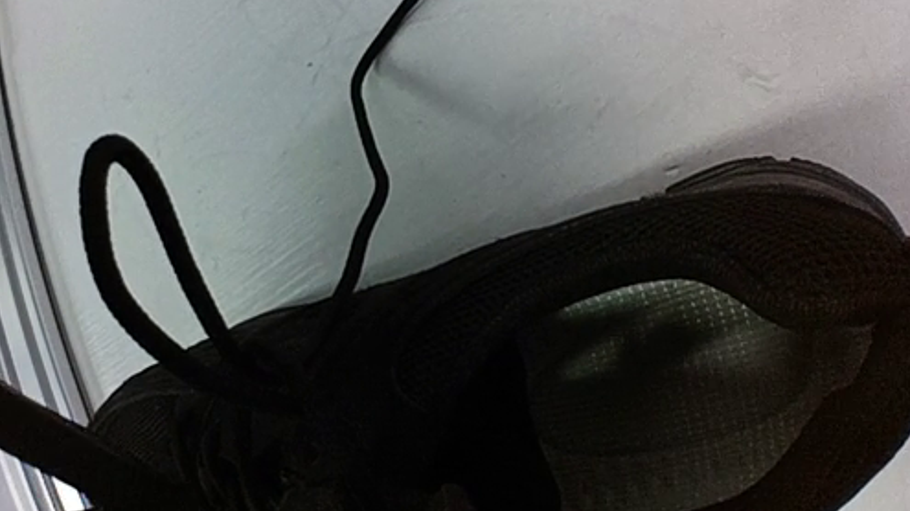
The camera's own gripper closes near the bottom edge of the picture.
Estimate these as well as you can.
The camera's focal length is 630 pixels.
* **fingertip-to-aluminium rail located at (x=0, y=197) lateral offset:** 8.7 inches to the left
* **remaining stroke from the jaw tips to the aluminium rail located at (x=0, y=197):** 9.1 inches
